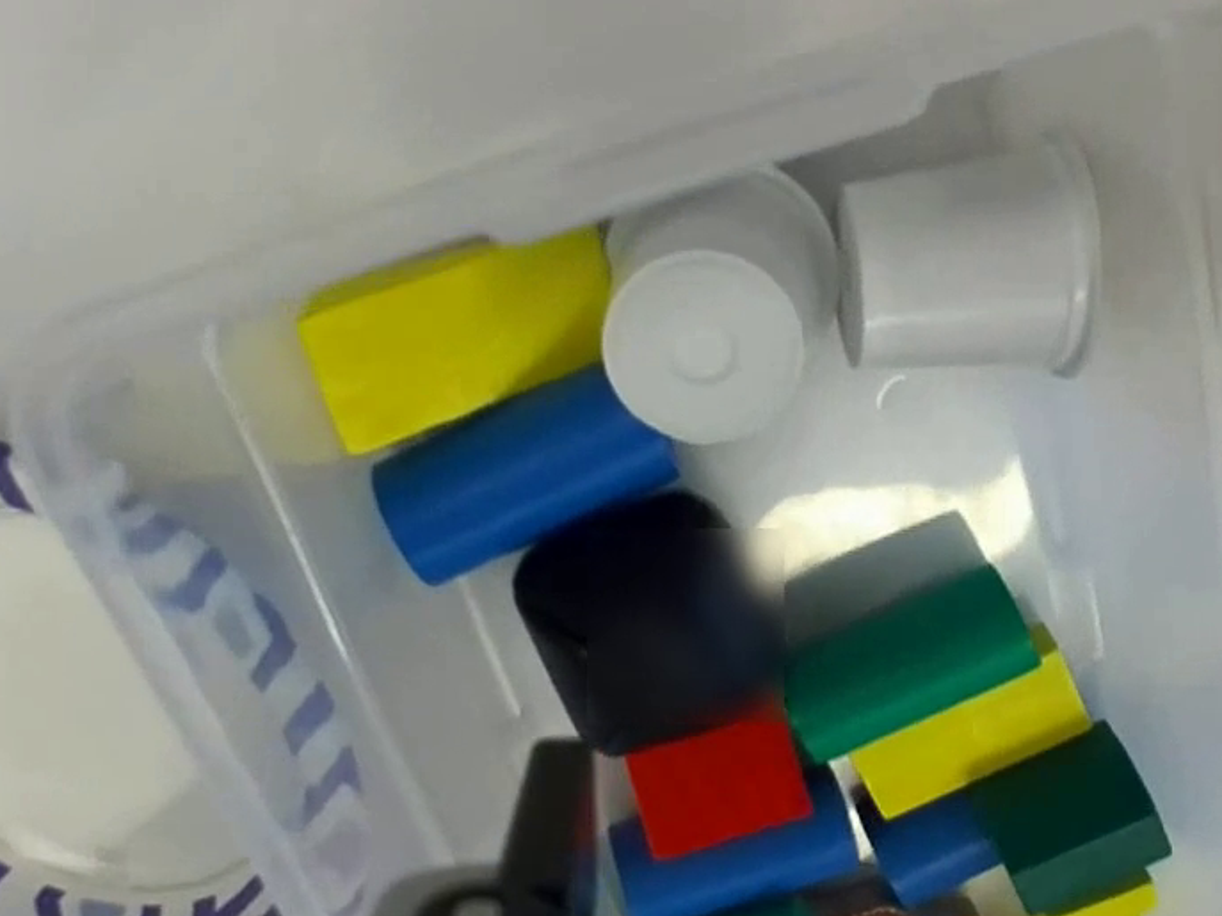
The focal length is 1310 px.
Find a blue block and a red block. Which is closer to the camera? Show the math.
Blue block: at (541, 456), depth ≈ 26.8 cm
Red block: at (715, 781), depth ≈ 31.4 cm
Depths: 26.8 < 31.4
Closer to the camera: blue block
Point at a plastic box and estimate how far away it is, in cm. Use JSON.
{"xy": [1197, 491], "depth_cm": 27.0}
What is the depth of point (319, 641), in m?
0.25
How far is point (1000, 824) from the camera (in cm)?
33.7
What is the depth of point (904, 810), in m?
0.34
